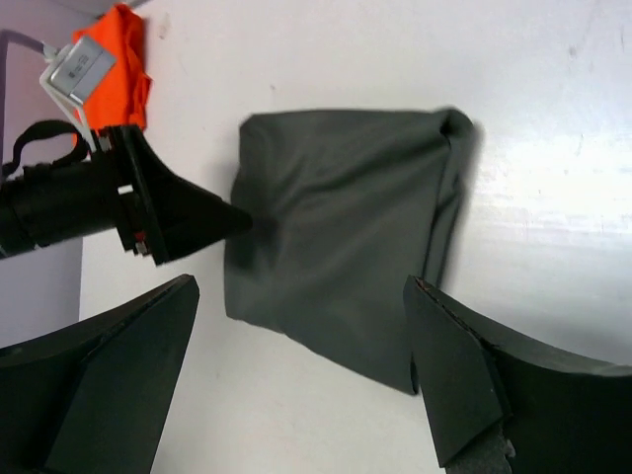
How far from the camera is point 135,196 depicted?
26.7 cm

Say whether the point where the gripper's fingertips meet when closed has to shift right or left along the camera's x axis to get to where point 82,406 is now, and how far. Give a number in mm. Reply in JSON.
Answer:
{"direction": "left", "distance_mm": 41}

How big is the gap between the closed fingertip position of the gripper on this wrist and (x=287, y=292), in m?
0.201

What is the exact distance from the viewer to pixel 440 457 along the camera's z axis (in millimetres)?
109

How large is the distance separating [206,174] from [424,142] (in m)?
0.292

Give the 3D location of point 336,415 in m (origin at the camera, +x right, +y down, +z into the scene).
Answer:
(0.018, 0.153, 0.343)

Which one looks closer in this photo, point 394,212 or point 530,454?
point 530,454

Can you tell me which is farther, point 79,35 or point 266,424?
point 79,35

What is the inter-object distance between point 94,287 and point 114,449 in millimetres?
717

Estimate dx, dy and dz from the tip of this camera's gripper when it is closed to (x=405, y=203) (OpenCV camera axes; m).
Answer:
(0.073, -0.046, 0.142)

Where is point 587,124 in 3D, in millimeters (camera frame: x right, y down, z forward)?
(160, -70, 226)

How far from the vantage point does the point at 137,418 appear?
10.2 centimetres

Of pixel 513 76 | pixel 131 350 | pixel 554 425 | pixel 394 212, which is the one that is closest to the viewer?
pixel 554 425

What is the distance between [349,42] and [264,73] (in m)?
0.110

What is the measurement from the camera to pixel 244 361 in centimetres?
42.5

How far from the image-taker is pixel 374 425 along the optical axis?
31.7 cm

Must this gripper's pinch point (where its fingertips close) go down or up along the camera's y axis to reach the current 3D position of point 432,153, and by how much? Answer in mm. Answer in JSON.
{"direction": "up", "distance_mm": 80}

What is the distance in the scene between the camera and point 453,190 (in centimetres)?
26.8

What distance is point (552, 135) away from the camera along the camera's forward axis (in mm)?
237

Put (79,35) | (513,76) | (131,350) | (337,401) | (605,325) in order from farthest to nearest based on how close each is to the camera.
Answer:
(79,35)
(337,401)
(513,76)
(605,325)
(131,350)

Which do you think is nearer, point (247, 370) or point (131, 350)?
point (131, 350)

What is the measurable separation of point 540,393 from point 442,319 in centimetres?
4.6

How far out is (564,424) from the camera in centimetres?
5.7

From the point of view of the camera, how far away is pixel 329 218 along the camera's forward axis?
13.34 inches

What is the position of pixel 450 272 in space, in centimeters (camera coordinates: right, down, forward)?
(9.7, 2.1, 27.8)

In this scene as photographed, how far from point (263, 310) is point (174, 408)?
26.1cm

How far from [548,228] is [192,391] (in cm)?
44.2
